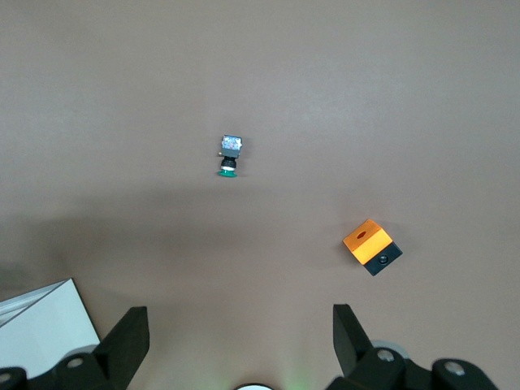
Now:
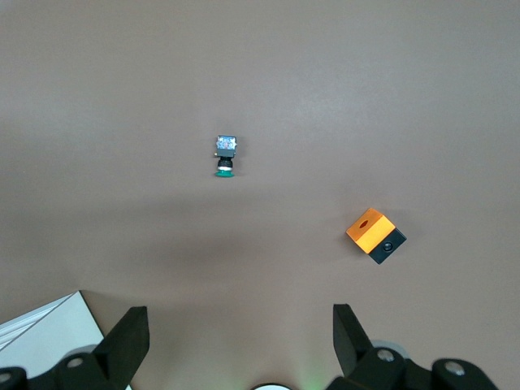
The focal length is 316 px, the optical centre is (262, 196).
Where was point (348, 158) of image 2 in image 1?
[351, 167]
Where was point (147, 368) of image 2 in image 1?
hidden
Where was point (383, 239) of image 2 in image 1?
[380, 251]
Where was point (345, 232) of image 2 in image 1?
[342, 241]
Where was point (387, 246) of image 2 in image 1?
[382, 259]
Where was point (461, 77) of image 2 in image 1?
[470, 97]
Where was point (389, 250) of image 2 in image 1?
[384, 263]
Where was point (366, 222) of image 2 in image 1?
[364, 233]
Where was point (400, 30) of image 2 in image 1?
[414, 45]
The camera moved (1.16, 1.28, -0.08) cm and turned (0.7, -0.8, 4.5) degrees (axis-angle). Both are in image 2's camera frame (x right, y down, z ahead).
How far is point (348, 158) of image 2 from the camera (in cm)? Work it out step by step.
Same point in image 1: (351, 167)
Lens distortion: small
Corrected for the turn = (351, 167) rotated by (-0.7, 0.8, -4.5) degrees = (353, 164)
Shift in y = 164 - 158 = 6 px, too small to triangulate
Depth by eye: about 62.5 cm
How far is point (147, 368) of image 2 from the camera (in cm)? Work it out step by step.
Same point in image 1: hidden, so can't triangulate
Depth by eye: about 71.7 cm
